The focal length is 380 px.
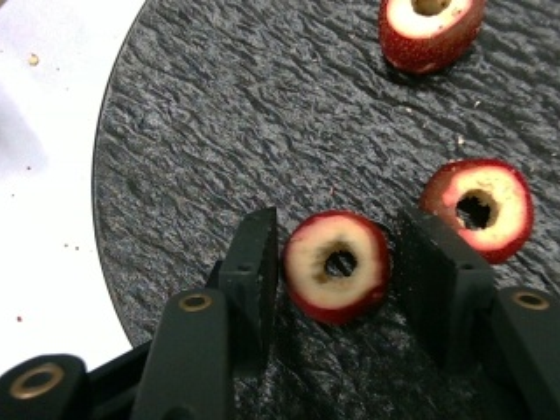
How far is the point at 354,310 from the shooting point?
3.81 inches

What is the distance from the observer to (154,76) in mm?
135

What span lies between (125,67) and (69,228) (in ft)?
0.226

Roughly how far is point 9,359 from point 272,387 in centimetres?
11.3

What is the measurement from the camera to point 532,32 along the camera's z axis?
11.1 centimetres

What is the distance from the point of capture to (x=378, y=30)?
11.4 centimetres

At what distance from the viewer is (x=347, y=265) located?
10.5 centimetres

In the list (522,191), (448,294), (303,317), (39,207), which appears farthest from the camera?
(39,207)

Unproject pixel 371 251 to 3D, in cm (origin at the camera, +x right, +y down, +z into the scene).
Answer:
(2.4, 1.1, 9.7)

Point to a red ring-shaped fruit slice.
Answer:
[336,265]

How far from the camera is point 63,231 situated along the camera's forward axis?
0.520 feet

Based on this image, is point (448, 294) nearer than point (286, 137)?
Yes

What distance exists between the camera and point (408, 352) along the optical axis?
10.7 centimetres

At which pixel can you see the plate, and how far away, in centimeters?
(223, 112), 13.3 centimeters

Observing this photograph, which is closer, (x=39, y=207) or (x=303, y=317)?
(x=303, y=317)

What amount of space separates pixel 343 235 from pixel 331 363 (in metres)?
0.040

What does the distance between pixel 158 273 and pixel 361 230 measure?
0.067 m

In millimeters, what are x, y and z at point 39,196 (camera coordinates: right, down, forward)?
(-100, -6, 165)

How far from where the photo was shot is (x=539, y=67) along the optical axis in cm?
10.9
